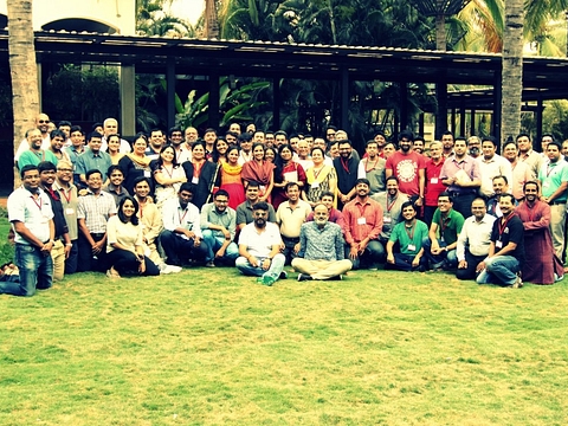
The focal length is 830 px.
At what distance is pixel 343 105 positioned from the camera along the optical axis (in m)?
17.3

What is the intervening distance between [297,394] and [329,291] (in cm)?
333

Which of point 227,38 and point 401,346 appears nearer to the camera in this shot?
point 401,346

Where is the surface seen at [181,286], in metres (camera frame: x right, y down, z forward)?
(-1.10, 0.80, 8.90)

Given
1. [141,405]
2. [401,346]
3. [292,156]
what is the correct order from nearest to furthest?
[141,405] < [401,346] < [292,156]

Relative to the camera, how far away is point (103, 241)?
31.4 feet

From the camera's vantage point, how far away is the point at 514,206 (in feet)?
30.8

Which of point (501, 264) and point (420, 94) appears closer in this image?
point (501, 264)

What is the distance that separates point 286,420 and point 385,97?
19.0 meters

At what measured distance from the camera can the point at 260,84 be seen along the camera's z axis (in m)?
22.3

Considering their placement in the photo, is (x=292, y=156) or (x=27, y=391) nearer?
(x=27, y=391)

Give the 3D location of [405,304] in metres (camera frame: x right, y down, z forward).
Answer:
(1.19, 0.90, 8.11)

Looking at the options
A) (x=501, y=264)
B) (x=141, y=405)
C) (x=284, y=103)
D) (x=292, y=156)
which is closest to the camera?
(x=141, y=405)

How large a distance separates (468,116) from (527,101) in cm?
1624

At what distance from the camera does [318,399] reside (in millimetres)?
5348

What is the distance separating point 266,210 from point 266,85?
42.9ft

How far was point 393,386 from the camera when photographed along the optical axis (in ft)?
18.4

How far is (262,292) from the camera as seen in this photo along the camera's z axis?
8593mm

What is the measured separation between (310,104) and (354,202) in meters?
12.7

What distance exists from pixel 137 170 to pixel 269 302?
3.08 m

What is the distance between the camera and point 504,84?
1396 centimetres

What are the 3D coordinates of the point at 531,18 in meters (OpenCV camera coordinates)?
(7.71, -6.05, 25.74)

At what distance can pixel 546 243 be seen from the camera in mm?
9329
